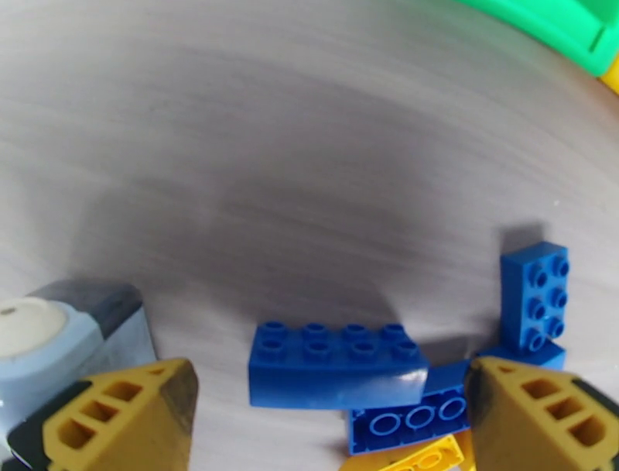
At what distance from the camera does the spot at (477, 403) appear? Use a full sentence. Seen from the camera, the spot at (477, 403) lies at a depth of 0.081 m.
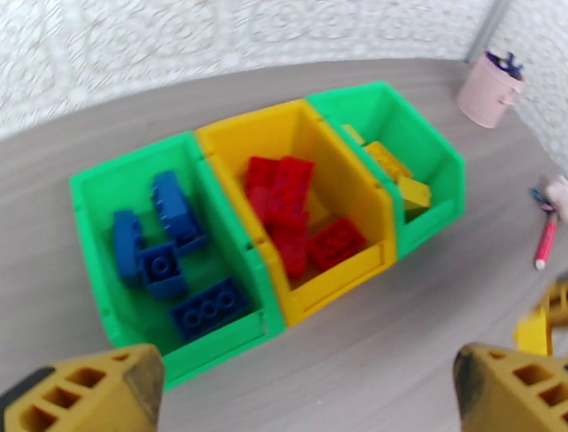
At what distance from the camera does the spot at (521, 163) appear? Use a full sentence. Seen from the camera, the spot at (521, 163) lies at a depth of 0.474 m.
